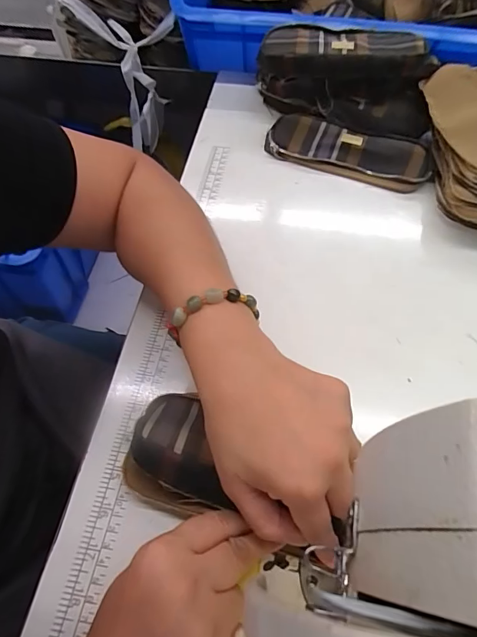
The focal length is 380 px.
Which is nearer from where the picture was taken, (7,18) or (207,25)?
(207,25)

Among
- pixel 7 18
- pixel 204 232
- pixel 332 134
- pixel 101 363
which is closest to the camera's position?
pixel 204 232

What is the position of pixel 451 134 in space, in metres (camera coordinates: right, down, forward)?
(0.232, -0.200, 0.418)

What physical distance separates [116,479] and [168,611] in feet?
0.384

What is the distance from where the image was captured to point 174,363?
33.1 centimetres

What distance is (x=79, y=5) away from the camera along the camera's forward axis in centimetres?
52.8

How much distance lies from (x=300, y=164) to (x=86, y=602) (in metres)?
0.453

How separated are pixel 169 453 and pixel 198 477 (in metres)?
0.024

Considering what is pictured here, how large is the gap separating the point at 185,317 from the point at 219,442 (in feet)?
0.276

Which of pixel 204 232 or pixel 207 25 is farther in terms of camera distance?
pixel 207 25

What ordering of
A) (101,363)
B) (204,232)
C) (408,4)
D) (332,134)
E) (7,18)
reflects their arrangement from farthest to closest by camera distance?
(7,18)
(408,4)
(332,134)
(101,363)
(204,232)

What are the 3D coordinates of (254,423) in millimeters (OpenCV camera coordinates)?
(9, 60, 220)

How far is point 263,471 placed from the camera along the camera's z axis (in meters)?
0.215

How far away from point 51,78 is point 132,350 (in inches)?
19.95

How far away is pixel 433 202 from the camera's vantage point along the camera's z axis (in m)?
0.431

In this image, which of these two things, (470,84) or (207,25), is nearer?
(470,84)

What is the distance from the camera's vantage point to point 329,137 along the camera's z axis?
45.6 centimetres

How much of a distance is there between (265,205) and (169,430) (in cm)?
28.8

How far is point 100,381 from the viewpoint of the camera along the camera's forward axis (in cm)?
40.3

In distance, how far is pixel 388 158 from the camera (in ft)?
1.451

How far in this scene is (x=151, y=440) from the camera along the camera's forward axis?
260mm

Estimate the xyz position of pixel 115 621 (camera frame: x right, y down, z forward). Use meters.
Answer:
(-0.060, 0.147, 0.187)

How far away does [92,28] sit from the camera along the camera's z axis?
0.540m
